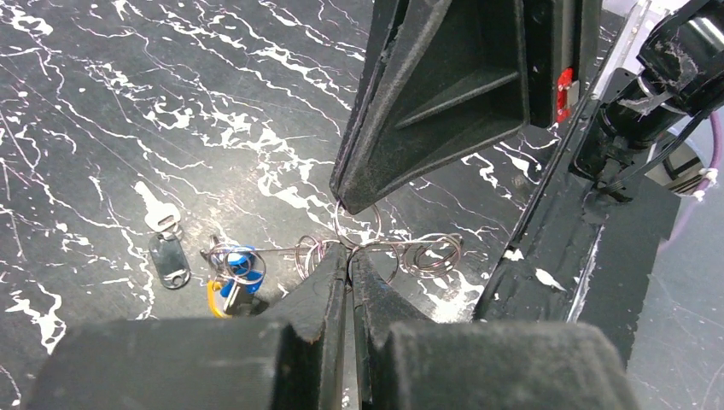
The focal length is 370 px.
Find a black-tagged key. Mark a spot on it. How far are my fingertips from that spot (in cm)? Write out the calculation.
Where the fingertips would meet: pixel (349, 252), depth ≈ 14.9 cm
Black-tagged key: pixel (164, 245), depth ≈ 29.2 cm
Ahead = object depth − fingertip depth = 29.2 − 14.9 = 14.3 cm
Right of the fingertips ≈ -14.9 cm
Down from the fingertips ≈ 1.2 cm
Distance = √(ahead² + right² + down²) = √(14.3² + (-14.9)² + 1.2²) = 20.7 cm
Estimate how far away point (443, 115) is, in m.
0.143
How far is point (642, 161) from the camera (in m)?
0.399
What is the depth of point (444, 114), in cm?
14.3
